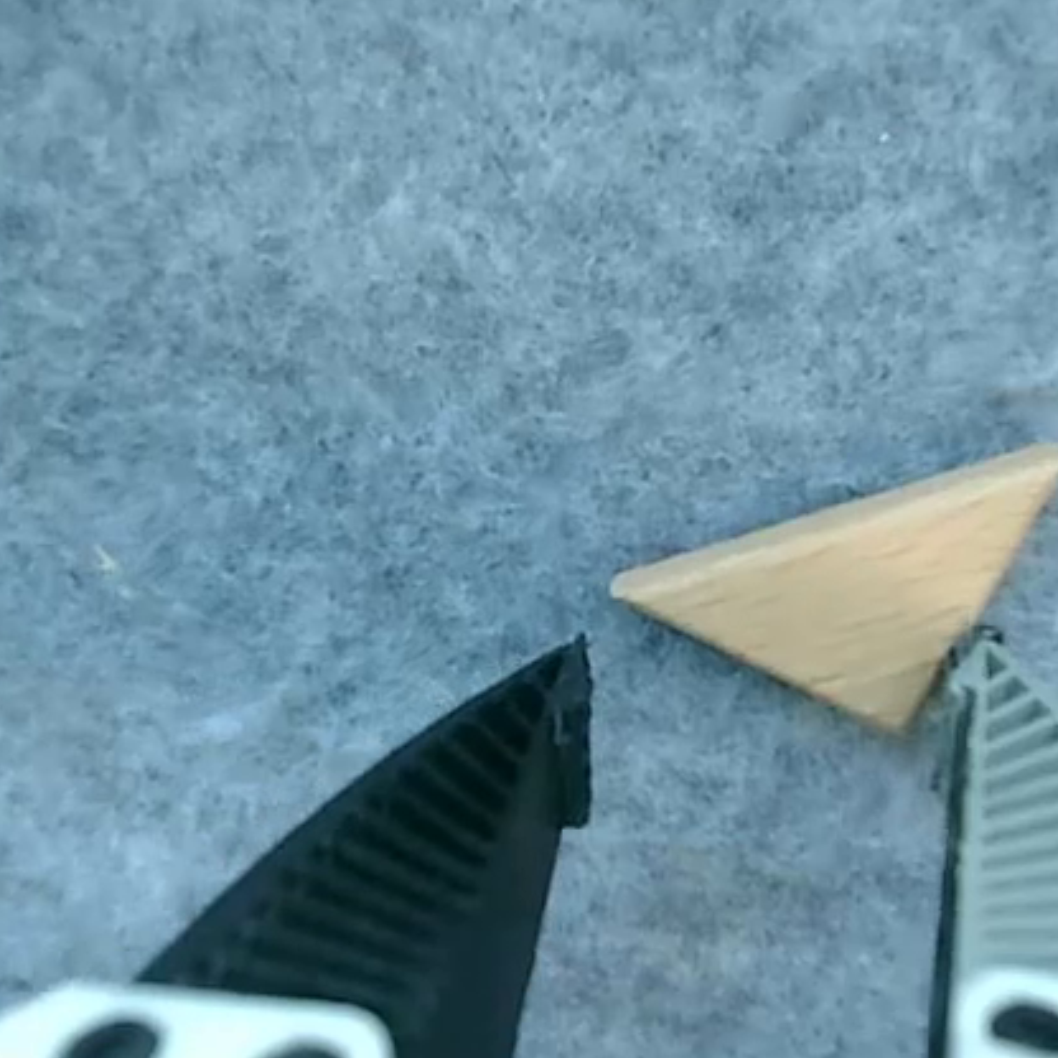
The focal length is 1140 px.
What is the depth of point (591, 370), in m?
0.124
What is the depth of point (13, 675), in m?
0.139
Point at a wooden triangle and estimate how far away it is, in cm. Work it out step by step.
Pixel: (860, 598)
Opposite edges: (836, 507), (903, 726)
Size in pixels = √((903 − 836)² + (726 − 507)²) = 229 px
Real size ≈ 2.5 cm
Distance from the camera = focal length × real size ÷ size in pixels = 1140 × 2.5 ÷ 229 = 12.4 cm
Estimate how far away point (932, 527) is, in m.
0.117
